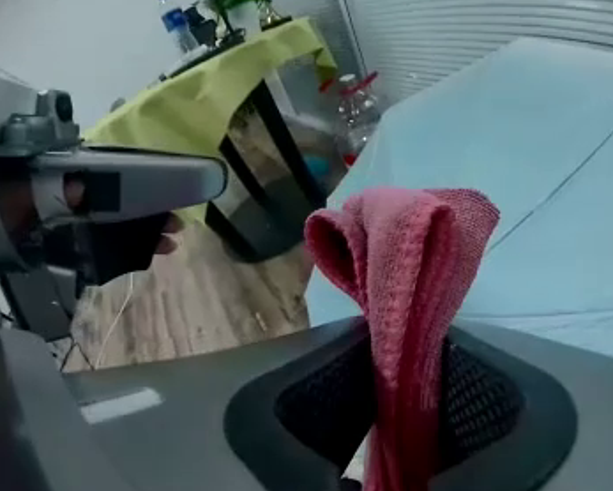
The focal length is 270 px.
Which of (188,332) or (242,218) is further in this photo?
(242,218)

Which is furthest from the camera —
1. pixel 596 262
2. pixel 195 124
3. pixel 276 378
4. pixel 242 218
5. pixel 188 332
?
pixel 242 218

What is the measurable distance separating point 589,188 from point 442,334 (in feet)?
0.83

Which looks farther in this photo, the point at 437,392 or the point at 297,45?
the point at 297,45

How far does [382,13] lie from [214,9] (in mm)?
528

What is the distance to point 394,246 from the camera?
0.265 ft

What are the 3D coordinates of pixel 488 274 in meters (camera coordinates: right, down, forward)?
(0.181, 0.039, 0.236)

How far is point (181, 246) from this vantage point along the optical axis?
1.73 metres

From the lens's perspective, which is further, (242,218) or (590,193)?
(242,218)

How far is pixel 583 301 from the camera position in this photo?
16.0cm

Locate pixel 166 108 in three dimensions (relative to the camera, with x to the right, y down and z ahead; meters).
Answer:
(-0.338, -0.285, 0.572)

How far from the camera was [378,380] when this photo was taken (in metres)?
0.09

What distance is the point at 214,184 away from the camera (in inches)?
6.63

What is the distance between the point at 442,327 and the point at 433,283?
1.6 centimetres

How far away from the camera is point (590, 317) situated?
6.06 inches

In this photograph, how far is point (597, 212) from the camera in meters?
0.15

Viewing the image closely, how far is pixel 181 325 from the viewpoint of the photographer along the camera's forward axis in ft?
4.42

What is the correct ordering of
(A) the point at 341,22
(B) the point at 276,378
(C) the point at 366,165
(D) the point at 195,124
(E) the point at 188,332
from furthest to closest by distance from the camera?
(E) the point at 188,332, (A) the point at 341,22, (D) the point at 195,124, (C) the point at 366,165, (B) the point at 276,378

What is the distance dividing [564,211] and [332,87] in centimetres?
95.1

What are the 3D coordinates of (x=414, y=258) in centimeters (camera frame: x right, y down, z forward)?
(3.1, 0.5, 7.6)

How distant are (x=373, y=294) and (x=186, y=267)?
1644 mm

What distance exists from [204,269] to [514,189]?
147.9 cm

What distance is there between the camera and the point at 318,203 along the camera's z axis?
1.32 m
